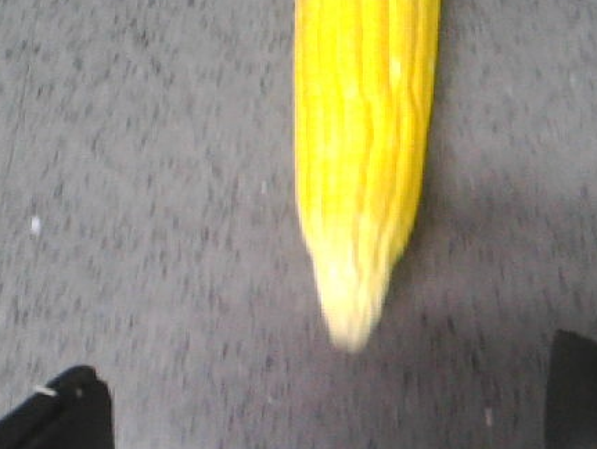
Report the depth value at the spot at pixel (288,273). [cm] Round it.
about 24 centimeters
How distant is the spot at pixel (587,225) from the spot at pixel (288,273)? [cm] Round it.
about 11 centimeters
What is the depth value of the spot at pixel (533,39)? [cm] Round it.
about 26 centimeters
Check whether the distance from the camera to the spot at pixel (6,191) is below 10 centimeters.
no
